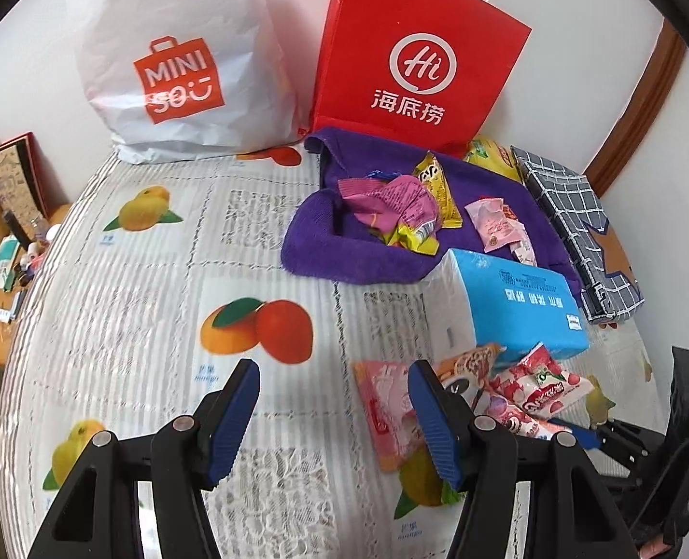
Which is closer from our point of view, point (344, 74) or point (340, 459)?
point (340, 459)

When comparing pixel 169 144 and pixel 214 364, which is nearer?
pixel 214 364

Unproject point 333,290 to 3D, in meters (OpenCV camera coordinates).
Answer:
(-0.009, 0.009, 0.241)

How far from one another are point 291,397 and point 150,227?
202 millimetres

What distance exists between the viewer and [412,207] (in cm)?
24.1

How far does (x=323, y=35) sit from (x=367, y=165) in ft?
0.661

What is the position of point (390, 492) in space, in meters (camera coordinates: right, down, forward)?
(0.031, 0.137, 0.154)

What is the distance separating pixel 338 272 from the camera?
0.238 metres

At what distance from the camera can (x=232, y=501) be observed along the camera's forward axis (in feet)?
0.429

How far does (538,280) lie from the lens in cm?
22.4

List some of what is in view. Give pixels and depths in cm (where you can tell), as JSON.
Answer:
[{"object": "purple cloth", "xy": [339, 249], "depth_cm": 22.6}, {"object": "pink packet", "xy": [382, 413], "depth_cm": 18.8}, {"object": "grey checked box", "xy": [575, 224]}, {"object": "fruit-print tablecloth", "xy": [146, 292], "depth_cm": 19.8}, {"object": "white shopping bag", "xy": [170, 60], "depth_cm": 19.5}, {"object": "red paper bag", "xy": [416, 56], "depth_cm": 26.7}]

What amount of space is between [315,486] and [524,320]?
187 millimetres

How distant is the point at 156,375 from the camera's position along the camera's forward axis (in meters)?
0.165

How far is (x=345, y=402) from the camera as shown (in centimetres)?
18.9

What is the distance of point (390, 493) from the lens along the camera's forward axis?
0.503 ft

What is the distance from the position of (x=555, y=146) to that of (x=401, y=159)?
0.433m

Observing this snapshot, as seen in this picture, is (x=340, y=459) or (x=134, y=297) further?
(x=134, y=297)

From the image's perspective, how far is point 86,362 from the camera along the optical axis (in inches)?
5.92
